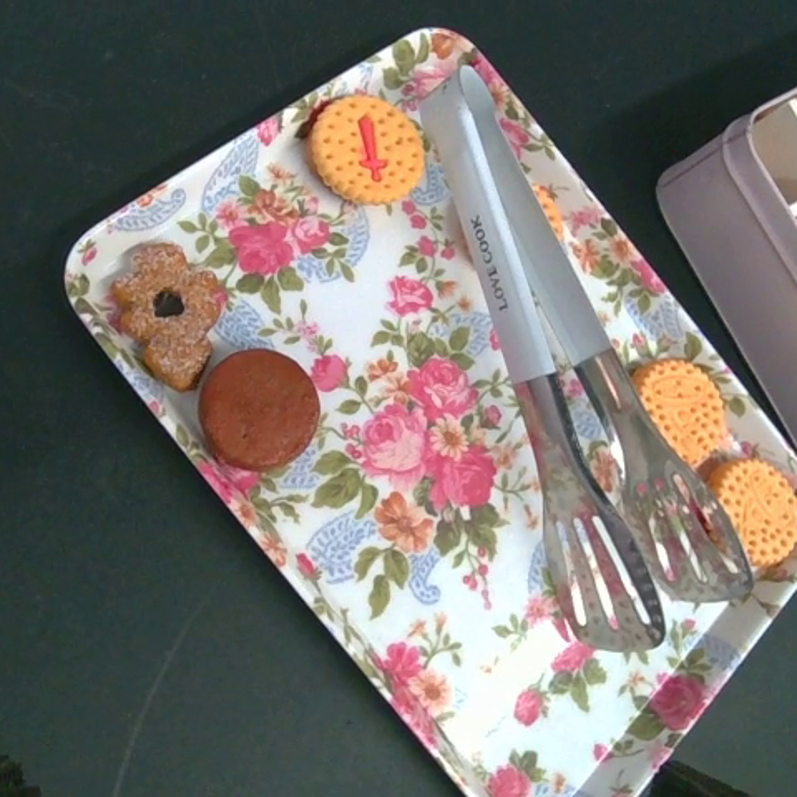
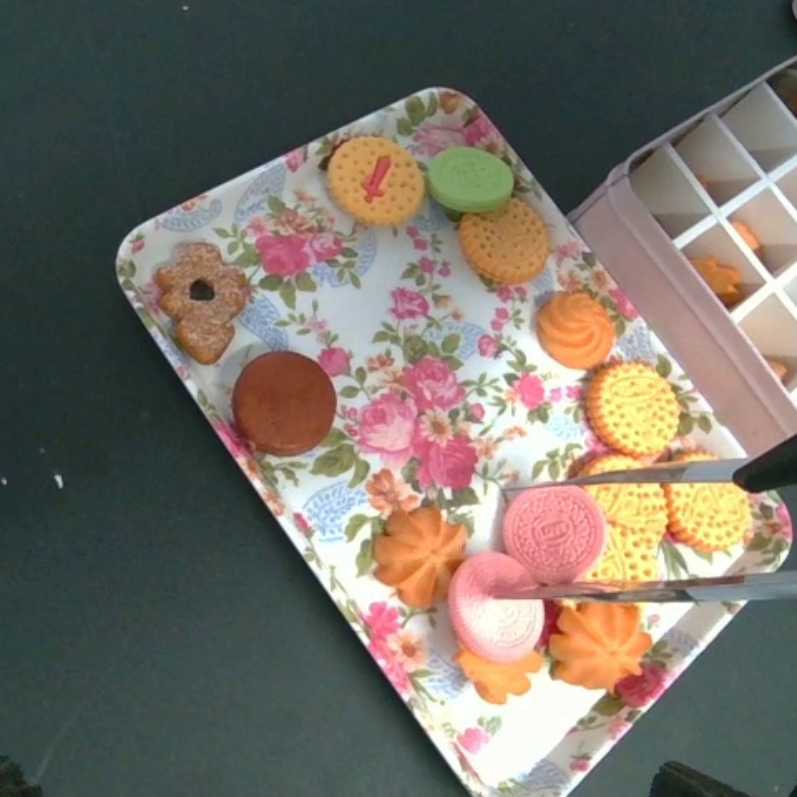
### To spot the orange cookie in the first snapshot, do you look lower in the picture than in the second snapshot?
no

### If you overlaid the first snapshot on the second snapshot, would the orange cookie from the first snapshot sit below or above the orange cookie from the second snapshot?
above

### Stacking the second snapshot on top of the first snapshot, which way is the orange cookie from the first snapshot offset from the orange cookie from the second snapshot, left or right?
left

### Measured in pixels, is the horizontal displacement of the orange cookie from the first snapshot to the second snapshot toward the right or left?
right

